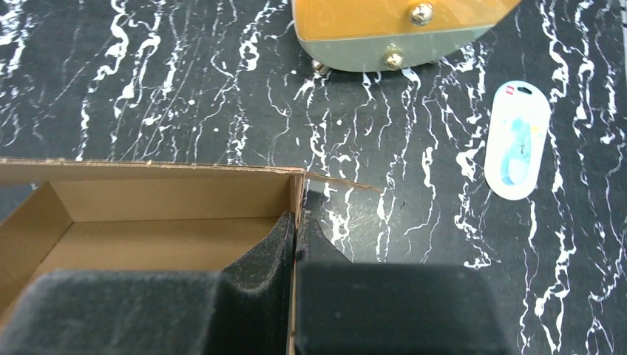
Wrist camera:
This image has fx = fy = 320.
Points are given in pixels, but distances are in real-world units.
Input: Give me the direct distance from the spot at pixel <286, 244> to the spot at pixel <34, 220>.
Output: 11.5 inches.
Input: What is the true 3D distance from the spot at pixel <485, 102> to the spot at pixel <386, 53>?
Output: 6.6 inches.
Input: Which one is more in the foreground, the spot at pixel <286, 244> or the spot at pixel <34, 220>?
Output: The spot at pixel <286, 244>.
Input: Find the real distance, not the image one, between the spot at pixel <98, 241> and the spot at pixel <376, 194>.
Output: 11.9 inches.
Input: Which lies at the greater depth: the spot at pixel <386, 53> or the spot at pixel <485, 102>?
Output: The spot at pixel <485, 102>.
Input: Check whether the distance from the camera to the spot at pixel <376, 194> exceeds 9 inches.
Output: Yes.
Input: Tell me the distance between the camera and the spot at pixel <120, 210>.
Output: 12.4 inches.
